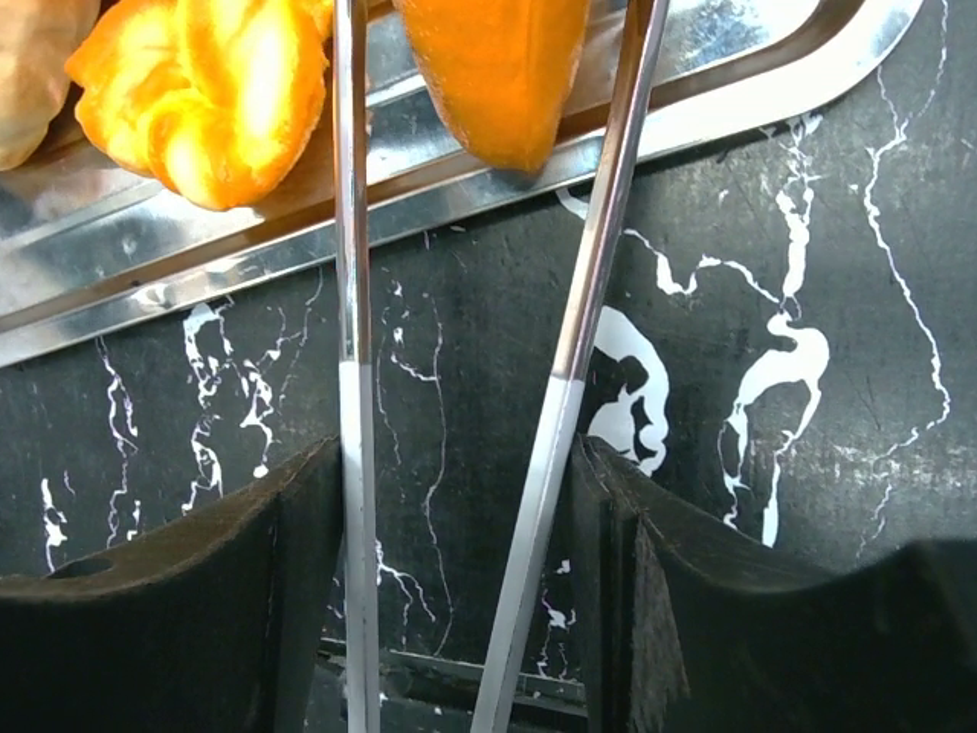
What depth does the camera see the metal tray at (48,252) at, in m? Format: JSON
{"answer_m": 0.233}
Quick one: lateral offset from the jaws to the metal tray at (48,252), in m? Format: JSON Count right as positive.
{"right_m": -0.148}
